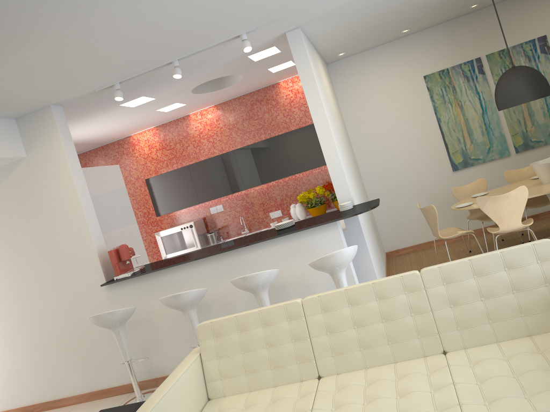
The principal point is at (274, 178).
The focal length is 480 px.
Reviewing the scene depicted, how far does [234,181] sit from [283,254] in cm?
312

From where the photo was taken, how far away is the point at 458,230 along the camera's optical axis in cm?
587

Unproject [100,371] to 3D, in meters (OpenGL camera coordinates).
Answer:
(-1.90, -2.10, -5.16)

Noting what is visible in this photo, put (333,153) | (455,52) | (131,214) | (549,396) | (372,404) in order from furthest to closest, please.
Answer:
(455,52) → (131,214) → (333,153) → (372,404) → (549,396)

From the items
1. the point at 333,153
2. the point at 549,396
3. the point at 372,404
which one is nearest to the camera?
the point at 549,396

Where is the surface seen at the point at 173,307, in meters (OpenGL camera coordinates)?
(-0.93, -1.18, -4.34)

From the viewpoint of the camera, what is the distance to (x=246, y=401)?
3026 millimetres

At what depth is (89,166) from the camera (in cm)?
852

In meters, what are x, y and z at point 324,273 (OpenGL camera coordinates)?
(0.47, -0.91, -4.53)

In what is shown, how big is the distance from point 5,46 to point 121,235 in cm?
302

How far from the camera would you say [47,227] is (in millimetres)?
5175

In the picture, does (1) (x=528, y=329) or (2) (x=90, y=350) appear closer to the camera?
(1) (x=528, y=329)

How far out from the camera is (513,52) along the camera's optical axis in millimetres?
6830

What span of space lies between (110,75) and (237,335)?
291cm

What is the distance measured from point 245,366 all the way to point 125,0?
2593mm

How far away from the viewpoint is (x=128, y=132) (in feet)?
26.4

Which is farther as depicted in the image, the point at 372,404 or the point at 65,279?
the point at 65,279

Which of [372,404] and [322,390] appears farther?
[322,390]

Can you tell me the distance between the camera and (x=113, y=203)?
5924 mm

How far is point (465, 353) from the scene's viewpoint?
2745mm

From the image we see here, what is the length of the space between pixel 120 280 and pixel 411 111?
480cm

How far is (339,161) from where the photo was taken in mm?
5045

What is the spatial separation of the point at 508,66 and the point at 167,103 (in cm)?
492
